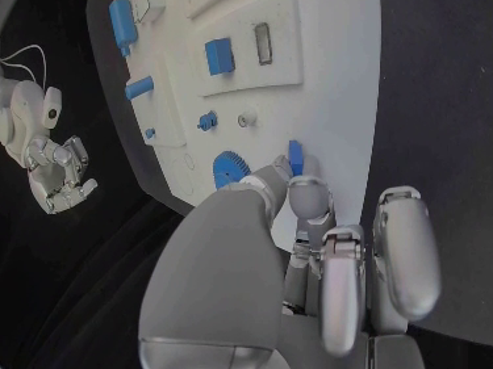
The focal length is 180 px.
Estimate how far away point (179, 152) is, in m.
0.257
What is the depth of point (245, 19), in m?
0.102
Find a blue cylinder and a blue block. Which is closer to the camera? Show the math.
Blue cylinder: at (145, 84), depth ≈ 17.3 cm
Blue block: at (218, 51), depth ≈ 11.2 cm
Depths: 11.2 < 17.3
Closer to the camera: blue block
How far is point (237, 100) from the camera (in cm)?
15.4
